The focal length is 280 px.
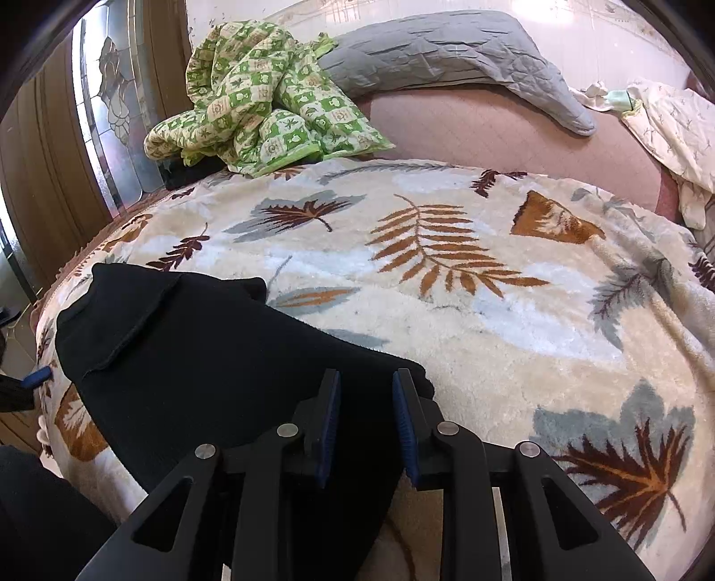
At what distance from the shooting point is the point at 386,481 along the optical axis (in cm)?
9.8

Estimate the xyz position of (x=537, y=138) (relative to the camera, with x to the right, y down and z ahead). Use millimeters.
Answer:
(309, -301, 349)

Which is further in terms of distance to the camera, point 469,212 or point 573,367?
point 469,212

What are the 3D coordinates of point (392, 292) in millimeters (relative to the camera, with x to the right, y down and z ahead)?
(20, -11, 192)

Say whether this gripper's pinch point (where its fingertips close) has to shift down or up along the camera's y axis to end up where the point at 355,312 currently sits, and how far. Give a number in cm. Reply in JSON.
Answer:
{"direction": "up", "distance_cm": 3.4}

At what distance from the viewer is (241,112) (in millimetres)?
394

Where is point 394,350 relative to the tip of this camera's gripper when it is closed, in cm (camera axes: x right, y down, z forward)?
(1.7, -1.2, 2.8)

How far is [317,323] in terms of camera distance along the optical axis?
17.8 centimetres

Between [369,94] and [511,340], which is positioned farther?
[369,94]

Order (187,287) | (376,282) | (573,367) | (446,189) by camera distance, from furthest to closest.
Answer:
(446,189), (376,282), (187,287), (573,367)

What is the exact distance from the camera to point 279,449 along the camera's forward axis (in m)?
0.07

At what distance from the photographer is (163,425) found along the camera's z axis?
9.5 cm

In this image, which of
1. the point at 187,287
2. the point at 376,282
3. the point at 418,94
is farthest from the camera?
the point at 418,94

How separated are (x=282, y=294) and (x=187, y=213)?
258 millimetres

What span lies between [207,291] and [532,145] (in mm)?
530

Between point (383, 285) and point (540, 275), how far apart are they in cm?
12.9

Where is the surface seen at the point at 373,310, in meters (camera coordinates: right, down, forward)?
(0.006, 0.002, 0.181)

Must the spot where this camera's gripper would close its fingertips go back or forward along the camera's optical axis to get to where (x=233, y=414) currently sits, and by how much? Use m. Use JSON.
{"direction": "back", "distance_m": 0.025}

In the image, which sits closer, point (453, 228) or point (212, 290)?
point (212, 290)

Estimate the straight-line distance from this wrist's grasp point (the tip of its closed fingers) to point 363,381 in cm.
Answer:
0.8

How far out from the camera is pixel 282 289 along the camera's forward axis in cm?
20.4

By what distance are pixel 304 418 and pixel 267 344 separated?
0.175ft

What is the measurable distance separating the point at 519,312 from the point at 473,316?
35 millimetres

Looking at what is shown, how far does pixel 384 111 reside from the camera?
1.513ft

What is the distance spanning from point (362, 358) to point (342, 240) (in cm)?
15.0

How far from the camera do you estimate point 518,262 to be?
0.20 m

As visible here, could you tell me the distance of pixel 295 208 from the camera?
32.3 cm
